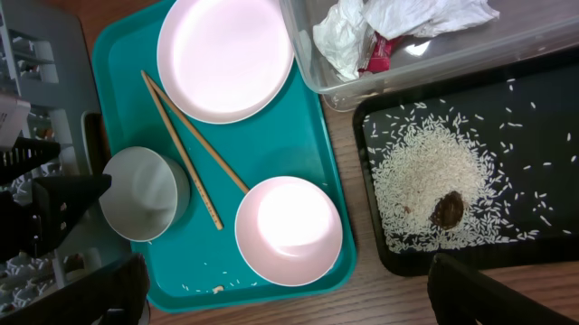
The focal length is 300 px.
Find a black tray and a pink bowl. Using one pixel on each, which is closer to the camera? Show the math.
Black tray: pixel (477, 93), depth: about 30.5 cm
Pink bowl: pixel (288, 224), depth: about 35.3 cm
Depths: 30.5 < 35.3
Closer to the camera: black tray
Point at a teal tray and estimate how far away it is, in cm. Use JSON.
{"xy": [276, 144], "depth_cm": 36.5}
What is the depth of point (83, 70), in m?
0.425
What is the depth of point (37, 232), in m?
0.242
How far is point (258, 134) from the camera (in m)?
0.370
